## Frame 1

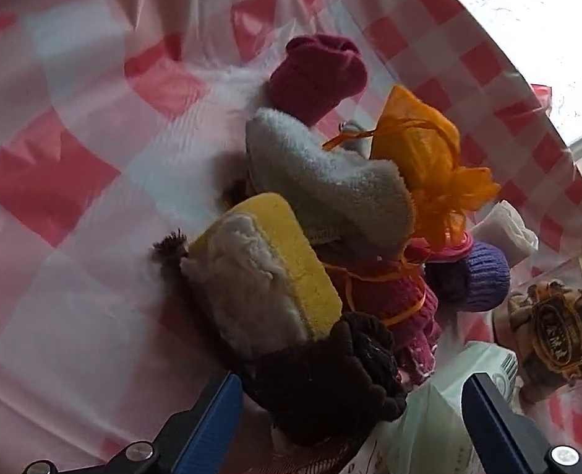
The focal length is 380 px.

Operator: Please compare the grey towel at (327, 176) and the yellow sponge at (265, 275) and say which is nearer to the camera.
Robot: yellow sponge
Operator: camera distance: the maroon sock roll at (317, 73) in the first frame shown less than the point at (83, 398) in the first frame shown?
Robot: nope
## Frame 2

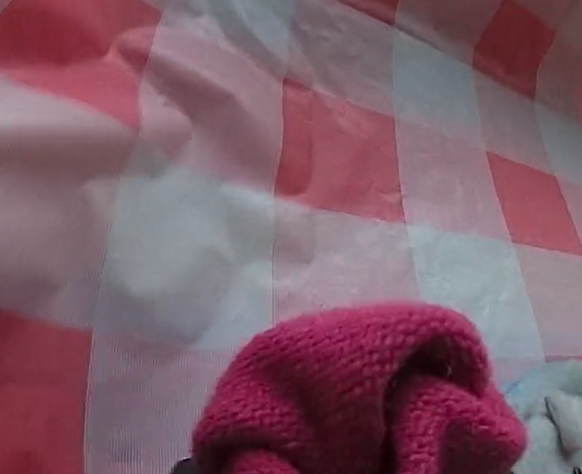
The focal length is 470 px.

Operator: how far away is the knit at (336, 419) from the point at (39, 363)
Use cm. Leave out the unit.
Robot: 7
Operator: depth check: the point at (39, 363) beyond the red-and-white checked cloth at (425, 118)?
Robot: nope
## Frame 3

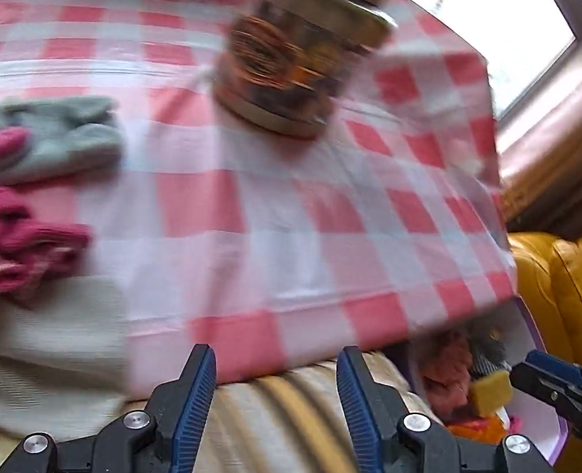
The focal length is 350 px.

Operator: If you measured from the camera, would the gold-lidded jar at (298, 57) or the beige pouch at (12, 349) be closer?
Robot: beige pouch
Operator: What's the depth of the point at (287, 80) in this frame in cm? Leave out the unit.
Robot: 27
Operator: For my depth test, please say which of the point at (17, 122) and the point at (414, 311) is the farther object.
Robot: point at (414, 311)
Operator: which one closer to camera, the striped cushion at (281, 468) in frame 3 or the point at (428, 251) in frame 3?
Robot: striped cushion at (281, 468) in frame 3
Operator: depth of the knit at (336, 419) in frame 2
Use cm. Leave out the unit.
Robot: 7
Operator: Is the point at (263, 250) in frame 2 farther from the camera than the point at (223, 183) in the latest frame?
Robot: nope
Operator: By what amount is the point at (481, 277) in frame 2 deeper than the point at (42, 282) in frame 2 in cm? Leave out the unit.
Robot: 8
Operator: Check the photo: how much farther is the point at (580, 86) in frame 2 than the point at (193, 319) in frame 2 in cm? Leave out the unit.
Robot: 13
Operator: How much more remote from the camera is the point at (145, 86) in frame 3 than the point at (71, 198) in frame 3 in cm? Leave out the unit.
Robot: 9
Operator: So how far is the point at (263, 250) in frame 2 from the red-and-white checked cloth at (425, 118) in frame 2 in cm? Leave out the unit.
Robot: 11
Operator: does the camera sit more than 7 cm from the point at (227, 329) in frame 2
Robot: yep
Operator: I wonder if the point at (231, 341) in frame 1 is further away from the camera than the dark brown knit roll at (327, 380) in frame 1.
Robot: yep
